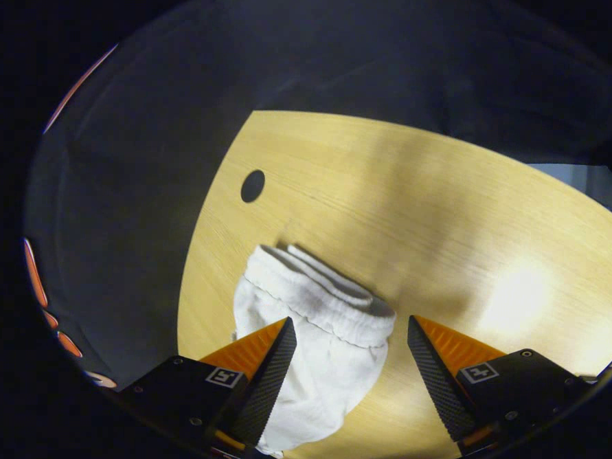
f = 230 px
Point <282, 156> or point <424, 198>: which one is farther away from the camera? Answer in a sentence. Point <282, 156> is the farther one.
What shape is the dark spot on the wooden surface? Round, like an oval
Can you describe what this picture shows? A gripper with two black and orange fingers is reaching over a bunched white cloth item on a light wooden table, with a dark area beyond it.
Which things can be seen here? White cloth item, wooden table, gripper fingers
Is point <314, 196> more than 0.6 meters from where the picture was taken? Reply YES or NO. NO
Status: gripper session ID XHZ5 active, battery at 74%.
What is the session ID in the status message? The session ID is XHZ5.
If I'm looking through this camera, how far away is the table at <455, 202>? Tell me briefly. Roughly 0.180 meters.
